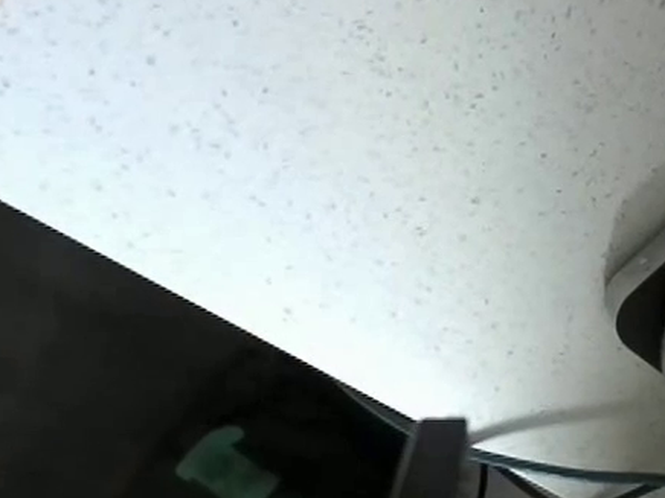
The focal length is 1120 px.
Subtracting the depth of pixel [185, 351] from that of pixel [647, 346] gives -46.6cm.
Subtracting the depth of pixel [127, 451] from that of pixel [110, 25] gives -60.9cm.
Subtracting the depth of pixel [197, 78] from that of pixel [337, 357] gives 9.8cm.
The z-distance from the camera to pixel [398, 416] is 74.1cm.
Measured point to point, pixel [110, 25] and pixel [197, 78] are 4.7cm apart.
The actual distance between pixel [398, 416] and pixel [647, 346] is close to 17.4cm.
